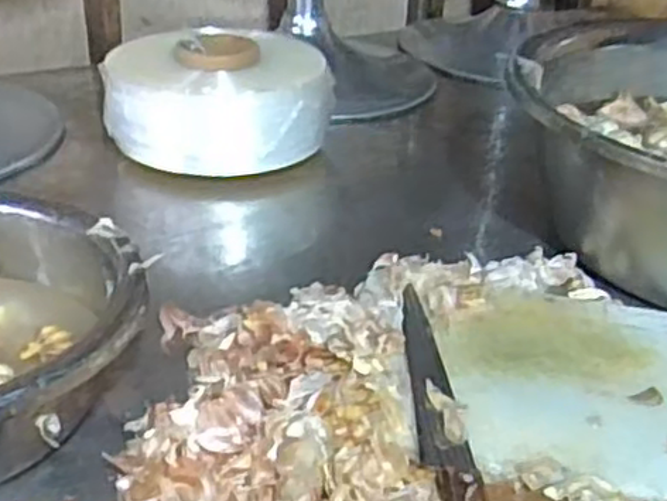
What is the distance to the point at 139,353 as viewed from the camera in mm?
661

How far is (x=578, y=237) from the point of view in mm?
798

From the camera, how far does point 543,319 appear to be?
0.708 meters

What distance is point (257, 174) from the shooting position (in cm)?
98.5

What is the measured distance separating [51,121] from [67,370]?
0.658 m

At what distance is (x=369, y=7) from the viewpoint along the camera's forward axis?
1.595 metres

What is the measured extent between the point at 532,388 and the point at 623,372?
0.081 meters

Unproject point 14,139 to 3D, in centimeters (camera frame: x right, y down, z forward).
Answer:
(-36.4, -12.3, 102.2)

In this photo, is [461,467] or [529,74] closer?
[461,467]

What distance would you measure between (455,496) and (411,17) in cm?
127.4

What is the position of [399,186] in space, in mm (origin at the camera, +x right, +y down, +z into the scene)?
(76, -70, 985)

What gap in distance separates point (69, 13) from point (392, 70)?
50.6cm

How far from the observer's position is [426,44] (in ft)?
5.323

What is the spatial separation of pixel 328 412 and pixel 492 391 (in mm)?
127

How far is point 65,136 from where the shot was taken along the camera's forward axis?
3.465 feet

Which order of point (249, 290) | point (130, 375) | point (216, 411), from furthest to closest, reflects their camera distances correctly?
point (249, 290) > point (130, 375) > point (216, 411)

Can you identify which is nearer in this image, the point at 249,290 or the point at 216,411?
the point at 216,411

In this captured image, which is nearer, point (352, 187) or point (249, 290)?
point (249, 290)

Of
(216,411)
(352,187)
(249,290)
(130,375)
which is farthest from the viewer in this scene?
(352,187)

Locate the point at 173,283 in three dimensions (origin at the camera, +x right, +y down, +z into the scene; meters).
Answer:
(-0.141, 0.032, 0.768)

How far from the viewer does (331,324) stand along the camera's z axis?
25.83 inches

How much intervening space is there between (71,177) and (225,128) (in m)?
0.176

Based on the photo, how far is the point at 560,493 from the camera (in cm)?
53.8
